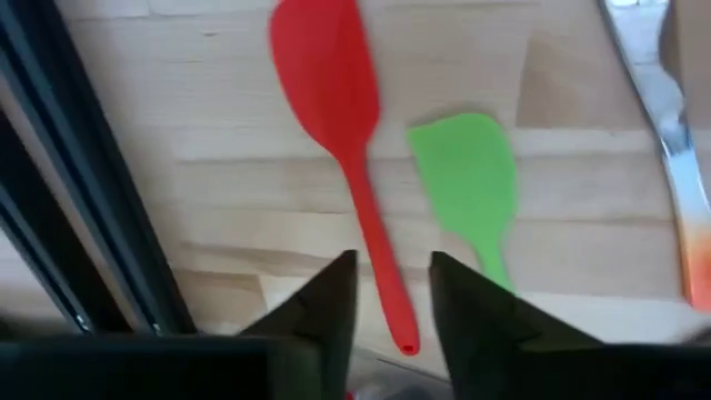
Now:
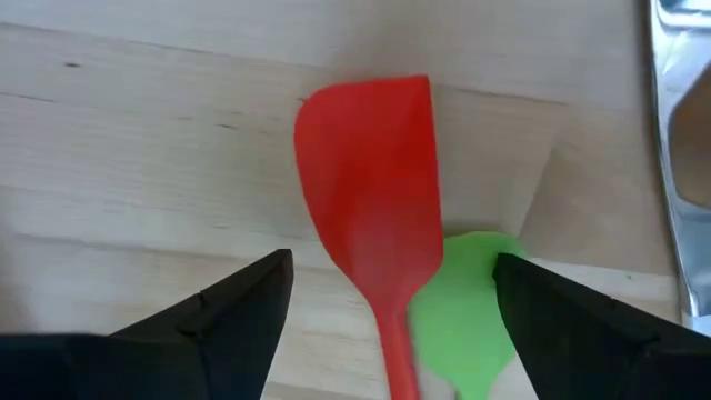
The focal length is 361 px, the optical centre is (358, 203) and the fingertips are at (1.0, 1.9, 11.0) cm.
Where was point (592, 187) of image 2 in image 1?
[568, 63]
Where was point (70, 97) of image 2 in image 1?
[209, 55]
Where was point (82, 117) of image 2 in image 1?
[216, 67]
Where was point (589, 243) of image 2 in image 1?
[574, 110]
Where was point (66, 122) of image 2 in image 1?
[207, 73]
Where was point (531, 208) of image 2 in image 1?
[521, 87]
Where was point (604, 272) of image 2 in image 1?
[591, 133]
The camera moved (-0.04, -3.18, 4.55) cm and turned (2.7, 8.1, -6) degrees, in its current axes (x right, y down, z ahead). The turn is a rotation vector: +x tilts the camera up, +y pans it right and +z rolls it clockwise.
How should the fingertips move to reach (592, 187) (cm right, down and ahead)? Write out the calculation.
Match in image 1: (568, 63)
Lens distortion: small
Corrected for the turn = (568, 63) rotated by (-2.7, -8.1, 6) degrees = (513, 109)
Shift in x = 513 - 592 = -79 px
Pixels from centre = 513 - 358 = 155 px
Depth = (focal length * move right - pixels from centre * move ahead) / shift = (361 * (-0.04) - 155 * 4.55) / (-79) = (-14.44 - 705.25) / (-79) = -719.69 / (-79) = 9.1 cm
Right of the camera = (x - centre x) * depth / focal length = (592 - 358) * 9.1 / 361 = 5.9 cm
Down from the camera = (y - centre y) * depth / focal length = (187 - 203) * 9.1 / 361 = -0.4 cm
From the fingertips = (right, down, depth) - fingertips = (5.9, -0.4, 9.1) - (1.0, 1.9, 11.0) = (4.9, -2.3, -1.9) cm
Would closing now pinch that exact spot? no
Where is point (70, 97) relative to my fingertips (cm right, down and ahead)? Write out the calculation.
Match in image 1: (209, 55)
Lens distortion: small
Corrected for the turn = (209, 55) rotated by (-2.7, -8.1, 6) degrees = (166, 47)
Shift in x = 166 - 70 = 96 px
Pixels from centre = 166 - 358 = -192 px
Depth = (focal length * move right - pixels from centre * move ahead) / shift = (361 * (-0.04) - (-192) * 4.55) / 96 = (-14.44 - (-873.6)) / 96 = 859.16 / 96 = 8.9 cm
Right of the camera ≈ -7.3 cm
Down from the camera ≈ -2.7 cm
From the fingertips = (right, down, depth) - fingertips = (-7.3, -2.7, 8.9) - (1.0, 1.9, 11.0) = (-8.3, -4.6, -2.1) cm
Would closing now pinch that exact spot? no
